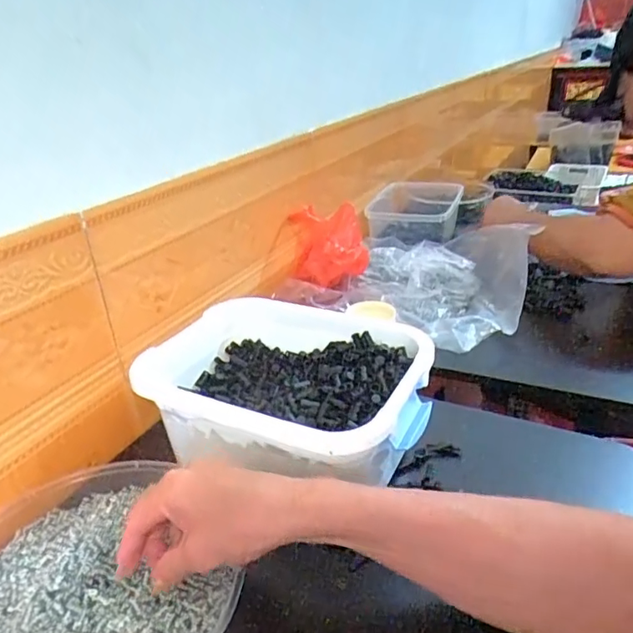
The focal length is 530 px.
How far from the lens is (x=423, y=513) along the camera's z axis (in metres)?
0.355

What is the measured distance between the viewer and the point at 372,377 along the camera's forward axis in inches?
19.80

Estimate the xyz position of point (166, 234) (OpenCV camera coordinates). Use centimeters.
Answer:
(-16.7, -9.1, 58.9)

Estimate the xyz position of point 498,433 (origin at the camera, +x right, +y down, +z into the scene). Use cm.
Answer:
(19.4, 12.5, 56.6)

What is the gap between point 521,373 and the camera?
0.664 metres

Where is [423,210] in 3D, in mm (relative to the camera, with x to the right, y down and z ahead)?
(257, -255, 1272)

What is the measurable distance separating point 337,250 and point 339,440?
0.444 m

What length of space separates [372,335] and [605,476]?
26.9 centimetres

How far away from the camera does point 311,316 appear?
0.582 m

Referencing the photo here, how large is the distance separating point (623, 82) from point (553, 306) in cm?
49.7

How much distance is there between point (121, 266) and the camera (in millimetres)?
538

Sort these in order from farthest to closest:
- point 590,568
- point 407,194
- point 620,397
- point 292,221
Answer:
1. point 407,194
2. point 292,221
3. point 620,397
4. point 590,568

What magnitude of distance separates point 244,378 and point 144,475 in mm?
139

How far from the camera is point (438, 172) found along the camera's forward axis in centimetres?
203.5

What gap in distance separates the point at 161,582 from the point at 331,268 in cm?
53.2

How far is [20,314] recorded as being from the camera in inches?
17.44

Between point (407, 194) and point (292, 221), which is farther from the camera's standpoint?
point (407, 194)

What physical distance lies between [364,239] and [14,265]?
2.274 feet

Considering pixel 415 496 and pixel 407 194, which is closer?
pixel 415 496

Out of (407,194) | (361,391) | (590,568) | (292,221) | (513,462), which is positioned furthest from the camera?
(407,194)

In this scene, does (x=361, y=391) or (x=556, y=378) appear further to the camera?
(x=556, y=378)

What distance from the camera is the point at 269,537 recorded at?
13.68 inches

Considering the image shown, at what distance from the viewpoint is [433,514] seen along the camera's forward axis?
0.354 meters
